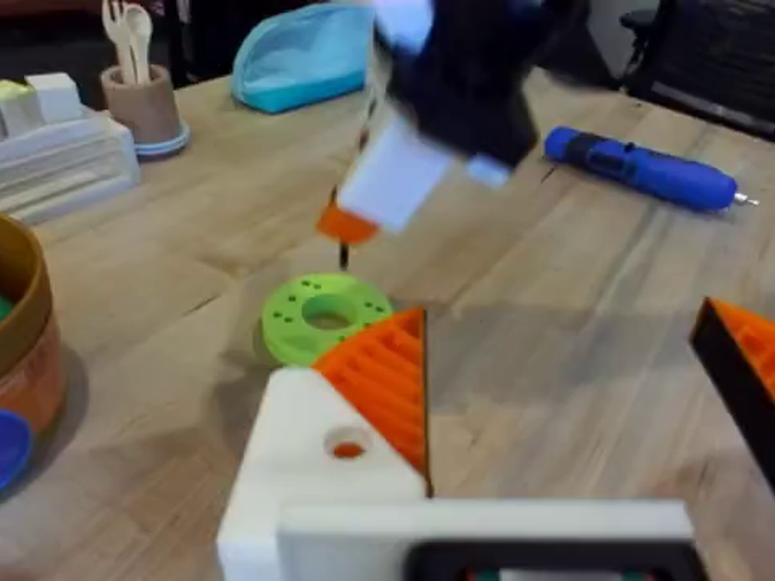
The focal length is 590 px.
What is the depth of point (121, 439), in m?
0.321
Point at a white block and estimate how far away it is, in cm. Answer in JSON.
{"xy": [54, 86], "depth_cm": 47.0}
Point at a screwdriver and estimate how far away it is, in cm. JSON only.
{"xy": [667, 176], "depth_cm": 60.8}
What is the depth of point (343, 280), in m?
0.423
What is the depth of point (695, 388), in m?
0.413
